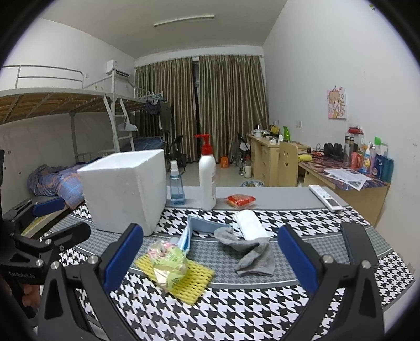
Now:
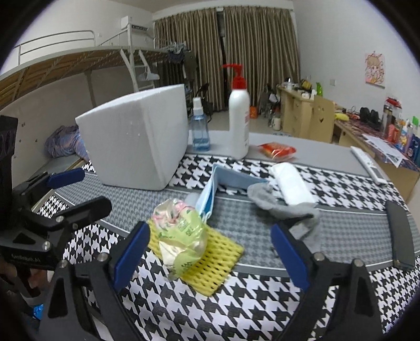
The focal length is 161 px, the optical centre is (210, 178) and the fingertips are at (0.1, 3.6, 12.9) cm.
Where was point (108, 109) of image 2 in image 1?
[108, 170]
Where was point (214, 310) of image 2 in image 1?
[197, 314]
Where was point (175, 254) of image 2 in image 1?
[166, 275]
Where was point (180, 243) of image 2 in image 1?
[169, 266]
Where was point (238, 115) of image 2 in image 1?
[206, 176]
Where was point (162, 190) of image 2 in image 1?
[149, 236]
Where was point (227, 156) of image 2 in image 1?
[198, 209]
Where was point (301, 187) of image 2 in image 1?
[258, 226]
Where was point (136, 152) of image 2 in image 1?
[130, 206]
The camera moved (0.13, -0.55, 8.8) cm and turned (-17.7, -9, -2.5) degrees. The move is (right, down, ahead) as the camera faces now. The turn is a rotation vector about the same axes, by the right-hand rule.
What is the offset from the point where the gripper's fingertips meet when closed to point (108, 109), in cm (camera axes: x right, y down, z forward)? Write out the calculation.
Same point in image 1: (108, 170)
Lens distortion: too large to triangulate
Estimated depth ≈ 18.7 cm
Right of the camera ≈ -15.1 cm
Down from the camera ≈ -10.3 cm
From the fingertips = (right, down, depth) − fingertips = (-15.1, -10.3, 18.7) − (0.1, 3.6, 12.9) = (-15.2, -13.9, 5.8) cm
Between the fingers? no
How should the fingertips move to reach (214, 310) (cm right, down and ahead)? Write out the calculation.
Same point in image 1: (197, 314)
Lens distortion: too large to triangulate
Estimated depth ≈ 12.0 cm
Right of the camera ≈ 0.4 cm
Down from the camera ≈ 13.1 cm
From the fingertips = (right, down, depth) − fingertips = (0.4, 13.1, 12.0) − (0.1, 3.6, 12.9) = (0.3, 9.5, -0.9) cm
Between the fingers? no
